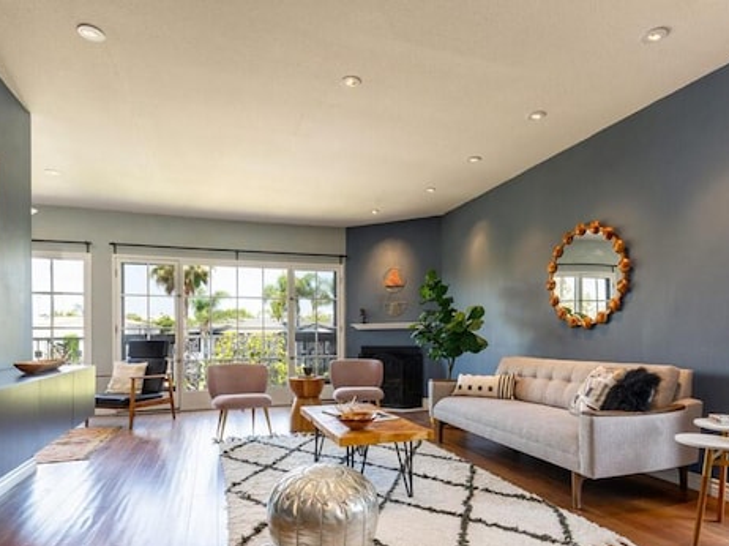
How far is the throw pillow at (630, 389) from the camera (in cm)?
291.6
